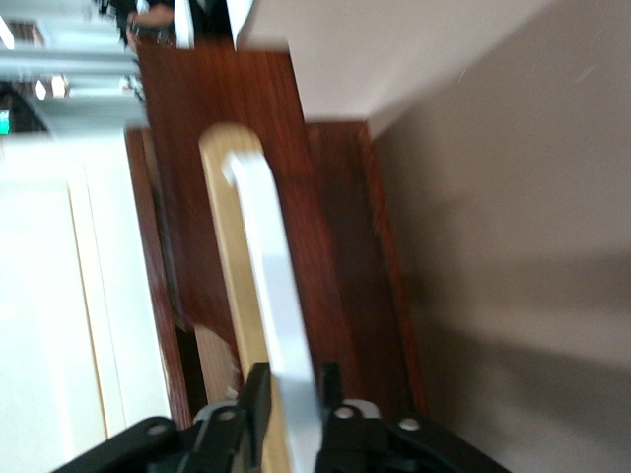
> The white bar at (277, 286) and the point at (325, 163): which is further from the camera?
the point at (325, 163)
